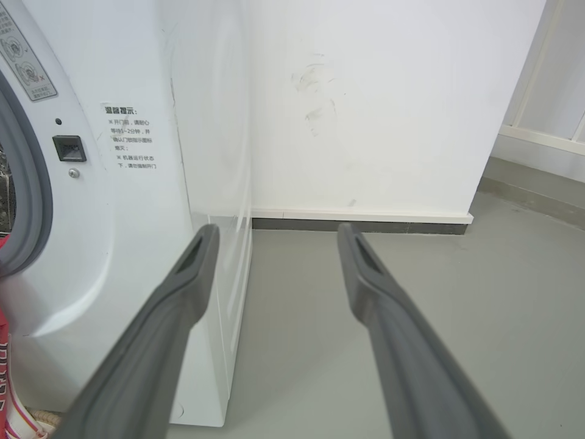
true distance the spot at (507, 241) to the spot at (294, 119) (inches) = 31
sensor-to-spot at (249, 302) distance (inches) = 29
nearer item, the spot at (507, 241) vs the spot at (16, 55) = spot at (16, 55)
camera range to the spot at (436, 300) (inches) = 30
the spot at (294, 119) vs the spot at (583, 167) farther = spot at (583, 167)
